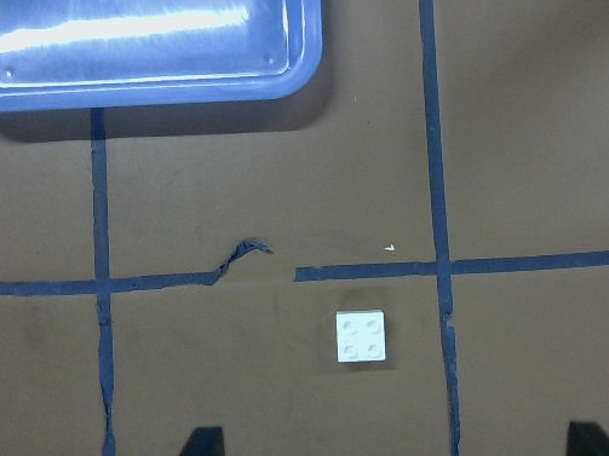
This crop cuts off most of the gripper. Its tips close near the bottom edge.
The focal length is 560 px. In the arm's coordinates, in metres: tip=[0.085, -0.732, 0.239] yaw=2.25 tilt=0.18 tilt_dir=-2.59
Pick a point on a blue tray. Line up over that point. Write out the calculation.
Blue tray: pixel (73, 27)
Spot straight below the gripper: (364, 349)
Error right in the image ~ -0.205 m
Error up in the image ~ 0.230 m
Image right, in the arm's axes = (cos(yaw), sin(yaw)) = (cos(2.25), sin(2.25)) = (-0.628, 0.778)
Image up, in the arm's axes = (-sin(yaw), cos(yaw)) = (-0.778, -0.628)
Move = error right * image right + error up * image up = -0.205 * (-0.628, 0.778) + 0.230 * (-0.778, -0.628) = (-0.050, -0.304) m
Target = tip + move = (0.085, -0.732) + (-0.050, -0.304) = (0.035, -1.036) m
Distance to move = sqrt((-0.050)**2 + (-0.304)**2) = 0.308 m
Lined up before the move (within 0.02 m)? 0.308 >= 0.02, so no
